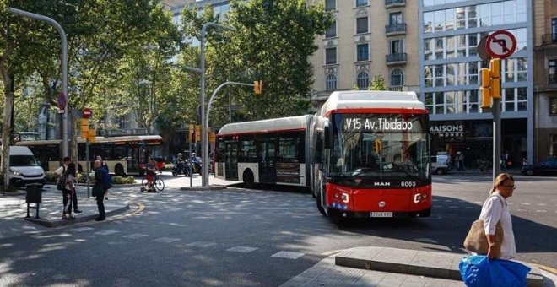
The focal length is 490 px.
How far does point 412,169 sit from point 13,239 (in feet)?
28.7

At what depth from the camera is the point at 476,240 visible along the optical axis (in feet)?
15.9

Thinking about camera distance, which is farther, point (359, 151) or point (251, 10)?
point (251, 10)

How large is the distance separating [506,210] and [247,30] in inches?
1410

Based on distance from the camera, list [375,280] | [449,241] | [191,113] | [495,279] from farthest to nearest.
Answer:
[191,113] > [449,241] > [375,280] > [495,279]

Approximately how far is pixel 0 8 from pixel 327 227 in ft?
55.4

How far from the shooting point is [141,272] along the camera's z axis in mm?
7207

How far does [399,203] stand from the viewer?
420 inches

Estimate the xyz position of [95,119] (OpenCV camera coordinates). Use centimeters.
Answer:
(-1794, -236, 4819)

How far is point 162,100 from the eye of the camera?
162ft

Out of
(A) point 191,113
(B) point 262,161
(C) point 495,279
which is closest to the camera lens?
(C) point 495,279

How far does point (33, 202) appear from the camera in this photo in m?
13.0

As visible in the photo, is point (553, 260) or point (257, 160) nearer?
point (553, 260)

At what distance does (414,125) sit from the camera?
1096 cm

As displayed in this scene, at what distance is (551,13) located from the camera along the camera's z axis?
4059 cm

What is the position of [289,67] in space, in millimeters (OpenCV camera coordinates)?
(907, -6013, 39062)

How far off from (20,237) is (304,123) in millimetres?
11881

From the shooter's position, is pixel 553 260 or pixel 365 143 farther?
pixel 365 143

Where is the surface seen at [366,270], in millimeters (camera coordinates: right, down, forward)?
(1281, 1845, 7129)

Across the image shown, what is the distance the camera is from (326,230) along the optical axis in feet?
35.9

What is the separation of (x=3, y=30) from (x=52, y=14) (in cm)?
250

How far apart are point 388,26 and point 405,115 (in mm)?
39521

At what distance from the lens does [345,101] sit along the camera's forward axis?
11273mm
